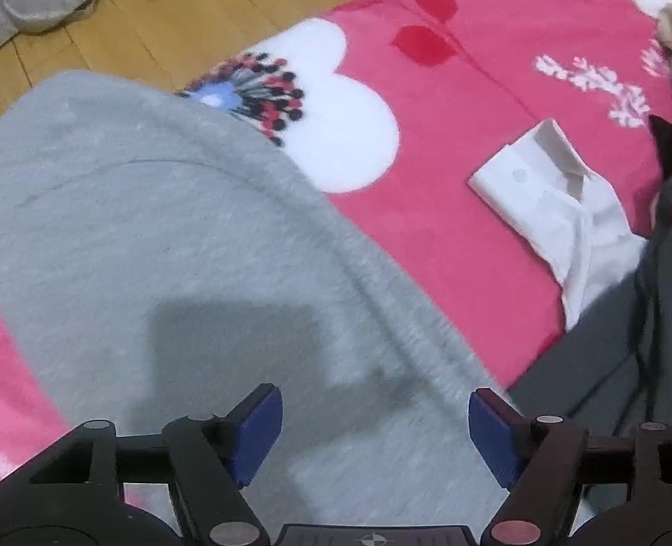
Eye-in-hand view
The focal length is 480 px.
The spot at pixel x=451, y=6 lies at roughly 402 millimetres from the camera.
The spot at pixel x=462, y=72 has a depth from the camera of 383 millimetres.
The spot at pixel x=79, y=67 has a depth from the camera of 874 millimetres.
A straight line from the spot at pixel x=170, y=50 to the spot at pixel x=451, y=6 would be 732 millimetres long.
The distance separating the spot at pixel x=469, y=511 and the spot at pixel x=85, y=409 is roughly 270 millimetres.
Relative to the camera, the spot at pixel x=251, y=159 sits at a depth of 305 millimetres.
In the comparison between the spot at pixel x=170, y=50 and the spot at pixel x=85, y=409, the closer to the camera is the spot at pixel x=85, y=409.
